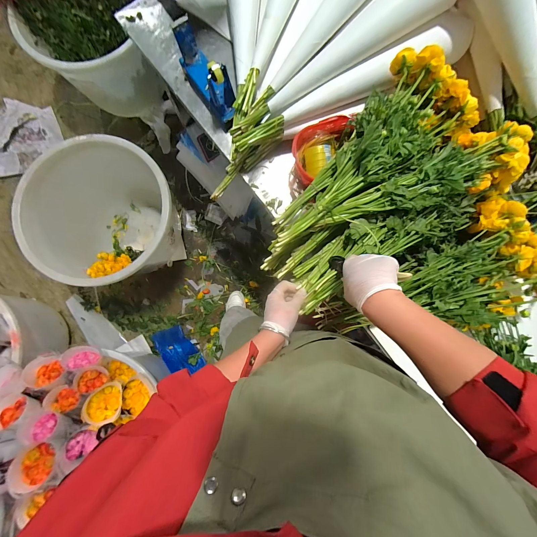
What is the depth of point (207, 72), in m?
0.557
